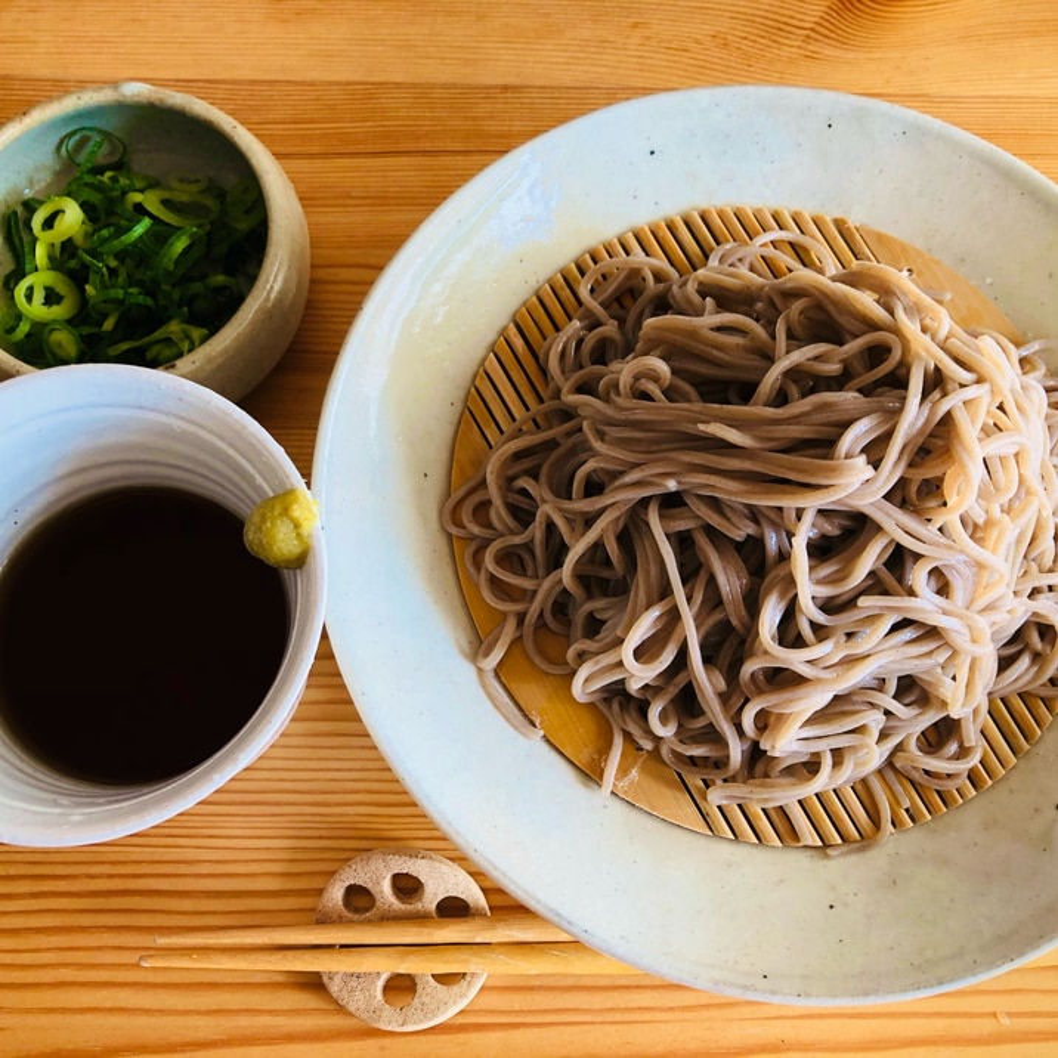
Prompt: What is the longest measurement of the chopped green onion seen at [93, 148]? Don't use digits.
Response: two centimetres

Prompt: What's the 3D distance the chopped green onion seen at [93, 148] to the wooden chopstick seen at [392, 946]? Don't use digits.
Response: twenty-three centimetres

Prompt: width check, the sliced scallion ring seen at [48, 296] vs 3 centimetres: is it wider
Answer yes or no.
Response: no

